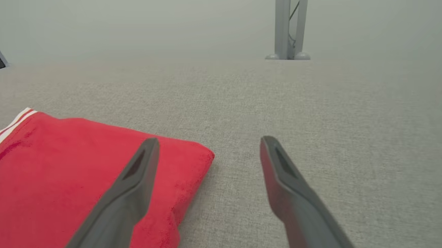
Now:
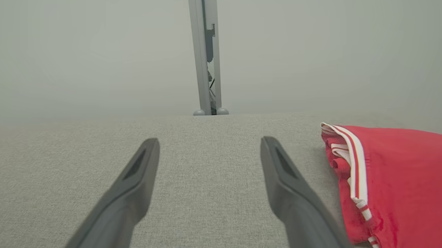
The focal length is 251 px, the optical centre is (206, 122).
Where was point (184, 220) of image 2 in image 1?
[274, 220]
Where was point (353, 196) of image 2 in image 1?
out of view
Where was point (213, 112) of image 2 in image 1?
[290, 56]
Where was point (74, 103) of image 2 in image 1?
[131, 41]
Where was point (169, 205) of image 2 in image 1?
[250, 190]
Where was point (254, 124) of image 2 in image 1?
[370, 76]
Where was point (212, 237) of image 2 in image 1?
out of view
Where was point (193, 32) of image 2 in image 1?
out of view
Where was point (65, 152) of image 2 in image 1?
[116, 97]
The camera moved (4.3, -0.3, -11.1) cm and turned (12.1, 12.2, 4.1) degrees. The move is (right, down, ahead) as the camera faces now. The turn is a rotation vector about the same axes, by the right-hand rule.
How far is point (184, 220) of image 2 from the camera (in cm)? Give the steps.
Same point in image 1: (274, 220)
Lens distortion: small
Corrected for the turn = (274, 220) rotated by (-12.1, -12.2, -4.1) degrees = (232, 278)
Disparity in y = 278 - 220 = 58 px
Pixels from centre = 278 - 122 = 156 px
Depth = (focal length * move down - pixels from centre * move ahead) / disparity = (251 * (-0.3) - 156 * (-11.1)) / 58 = (-75.3 - (-1731.6)) / 58 = 1656.3 / 58 = 28.6 cm
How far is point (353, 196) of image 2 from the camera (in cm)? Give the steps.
Same point in image 1: out of view, so can't triangulate
Depth by eye ≈ 25.4 cm
